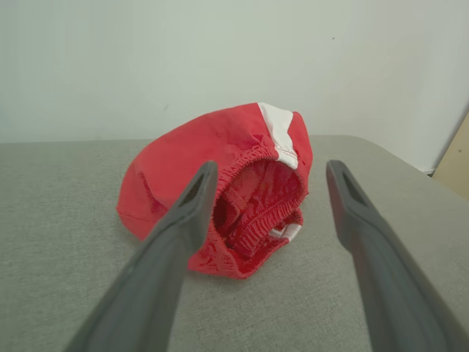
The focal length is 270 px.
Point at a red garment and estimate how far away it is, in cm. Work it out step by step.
Location: (249, 136)
Endpoints: (127, 170), (302, 200)
Apparent size = sqrt((302 - 127)^2 + (200 - 170)^2) = 178 px
Physical size ≈ 14.9 cm
Depth = focal length * physical size / apparent size = 270 * 14.9 / 178 = 22.6 cm
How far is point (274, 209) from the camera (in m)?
0.23
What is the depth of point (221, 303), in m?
0.21
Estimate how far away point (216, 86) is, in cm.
60.6
